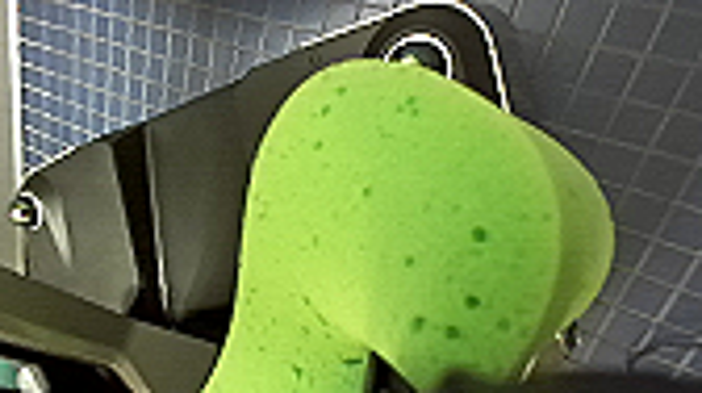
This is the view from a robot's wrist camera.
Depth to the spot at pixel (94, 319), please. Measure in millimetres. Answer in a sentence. From the lens, the spot at pixel (94, 319) is about 236 millimetres away.
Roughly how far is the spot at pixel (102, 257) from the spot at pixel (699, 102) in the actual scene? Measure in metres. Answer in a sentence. The spot at pixel (102, 257) and the spot at pixel (699, 102) sit about 0.747 metres from each other.
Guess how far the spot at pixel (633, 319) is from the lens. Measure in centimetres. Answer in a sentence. Along the camera's viewing axis, the spot at pixel (633, 319) is 49.7 centimetres out.
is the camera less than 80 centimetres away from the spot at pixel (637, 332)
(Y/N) Y
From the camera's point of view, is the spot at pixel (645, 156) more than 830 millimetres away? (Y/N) N
